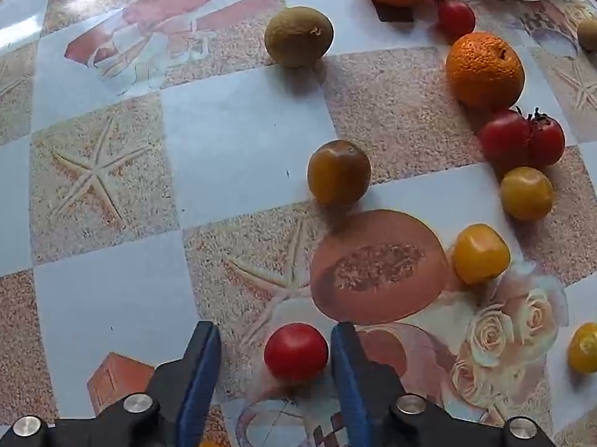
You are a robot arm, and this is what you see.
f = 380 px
### How should the worktop seen at [211, 136] be displaced, using the camera's left/right, up/down and forward/back directions, so that it sits where the red tomato seen at [295, 351] is? No need to be exact.
3 centimeters to the right; 7 centimeters down; 3 centimeters back.

### if the fingers only open to 5 centimeters, is the red tomato seen at [295, 351] too wide for them? (yes/no)
No.

